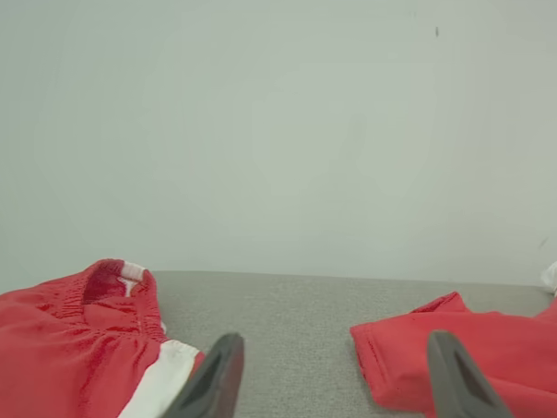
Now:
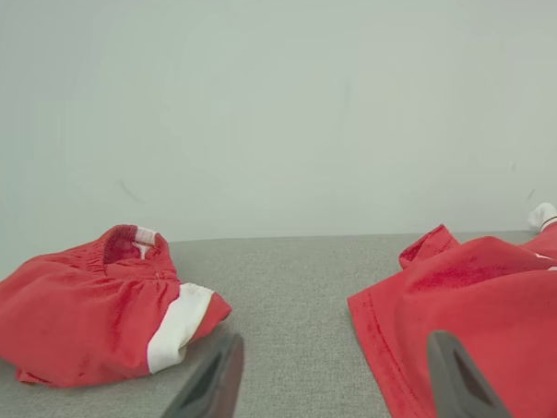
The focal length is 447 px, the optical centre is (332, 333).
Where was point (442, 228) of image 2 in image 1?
[455, 296]
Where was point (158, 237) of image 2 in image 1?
[146, 274]
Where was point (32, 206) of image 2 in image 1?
[21, 218]
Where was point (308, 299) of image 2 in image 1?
[302, 361]
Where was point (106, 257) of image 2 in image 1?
[87, 295]
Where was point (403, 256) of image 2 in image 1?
[409, 318]
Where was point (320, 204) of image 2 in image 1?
[323, 239]
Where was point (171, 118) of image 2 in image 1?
[173, 140]
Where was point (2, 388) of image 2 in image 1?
out of view
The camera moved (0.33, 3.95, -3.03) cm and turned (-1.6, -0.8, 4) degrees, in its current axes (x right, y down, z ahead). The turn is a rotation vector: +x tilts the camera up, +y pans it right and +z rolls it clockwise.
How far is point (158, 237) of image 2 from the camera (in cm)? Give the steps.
Same point in image 1: (146, 274)
Lens distortion: small
Without the rotation = (146, 274) rotated by (1.6, 0.8, -4) degrees = (149, 275)
Shift in y = 275 − 237 = 38 px
Pixels from centre = 275 − 333 = -58 px
Depth = (focal length × move down − pixels from centre × move ahead) ÷ shift = (447 × 3.95 − (-58) × (-3.03)) ÷ 38 = (1765.65 − 175.74) ÷ 38 = 1589.91 ÷ 38 = 41.8 cm
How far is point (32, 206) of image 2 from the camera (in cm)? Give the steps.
Same point in image 1: (21, 218)
Lens distortion: too large to triangulate
Depth ≈ 64.7 cm
